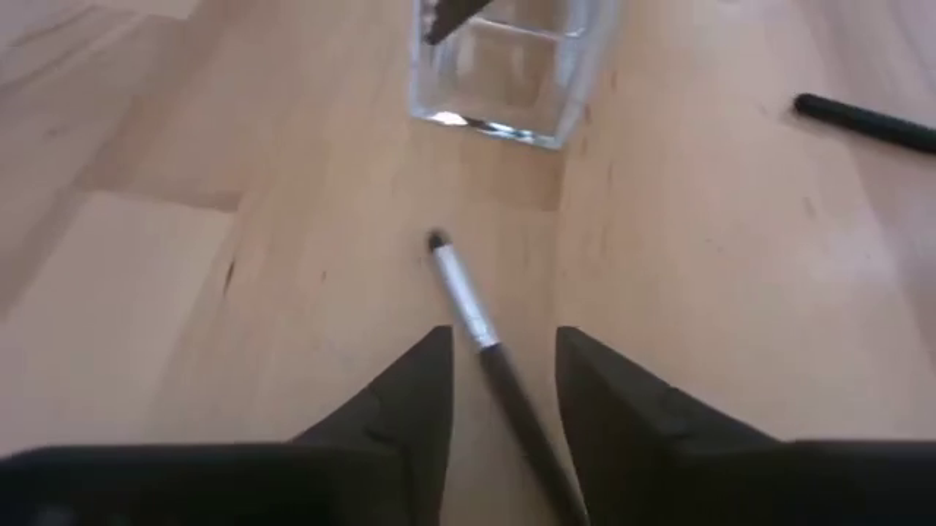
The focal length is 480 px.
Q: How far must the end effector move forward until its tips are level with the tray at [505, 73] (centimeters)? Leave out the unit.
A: 9.6
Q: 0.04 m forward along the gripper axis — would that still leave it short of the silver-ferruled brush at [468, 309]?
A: No
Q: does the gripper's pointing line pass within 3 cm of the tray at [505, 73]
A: No
